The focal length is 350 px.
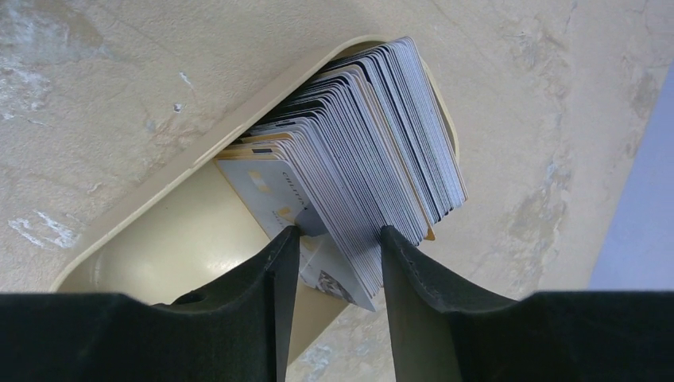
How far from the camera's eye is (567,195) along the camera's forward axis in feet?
1.082

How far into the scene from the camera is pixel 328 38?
0.577 feet

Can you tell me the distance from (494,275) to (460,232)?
0.070 metres

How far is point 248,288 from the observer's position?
0.265 ft

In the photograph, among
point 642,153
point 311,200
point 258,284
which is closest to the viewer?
point 258,284

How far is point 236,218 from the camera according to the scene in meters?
0.175

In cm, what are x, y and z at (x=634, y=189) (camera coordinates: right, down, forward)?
(33.5, -0.8, 39.3)

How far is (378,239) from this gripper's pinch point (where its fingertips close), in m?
0.017

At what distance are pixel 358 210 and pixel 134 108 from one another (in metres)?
0.102

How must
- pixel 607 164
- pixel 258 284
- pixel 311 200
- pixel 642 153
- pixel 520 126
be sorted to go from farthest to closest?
pixel 642 153 → pixel 607 164 → pixel 520 126 → pixel 311 200 → pixel 258 284

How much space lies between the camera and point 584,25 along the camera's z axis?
27.9cm

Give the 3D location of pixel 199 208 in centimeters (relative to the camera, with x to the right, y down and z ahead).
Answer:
(-6.9, 0.5, 16.5)

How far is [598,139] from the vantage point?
1.097 ft

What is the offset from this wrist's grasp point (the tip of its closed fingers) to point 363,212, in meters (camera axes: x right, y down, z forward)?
(0.010, -0.009, -0.011)

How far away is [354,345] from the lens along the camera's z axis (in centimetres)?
23.9

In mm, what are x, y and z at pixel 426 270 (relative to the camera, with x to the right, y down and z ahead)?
(22, 20, 93)

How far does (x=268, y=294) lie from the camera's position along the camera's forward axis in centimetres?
8.4

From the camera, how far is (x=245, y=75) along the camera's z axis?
161 millimetres

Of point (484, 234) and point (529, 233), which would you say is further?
point (529, 233)

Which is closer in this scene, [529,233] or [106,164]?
[106,164]

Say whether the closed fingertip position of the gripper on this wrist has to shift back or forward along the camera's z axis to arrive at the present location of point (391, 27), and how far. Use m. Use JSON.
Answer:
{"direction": "forward", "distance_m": 0.042}

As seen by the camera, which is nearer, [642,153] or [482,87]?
[482,87]

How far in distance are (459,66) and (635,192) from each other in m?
0.320

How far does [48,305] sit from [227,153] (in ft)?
0.394

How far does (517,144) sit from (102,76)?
0.889 ft

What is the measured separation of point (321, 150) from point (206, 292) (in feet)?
0.213

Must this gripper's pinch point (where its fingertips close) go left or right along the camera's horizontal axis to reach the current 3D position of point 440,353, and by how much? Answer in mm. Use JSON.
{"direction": "right", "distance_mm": 18}
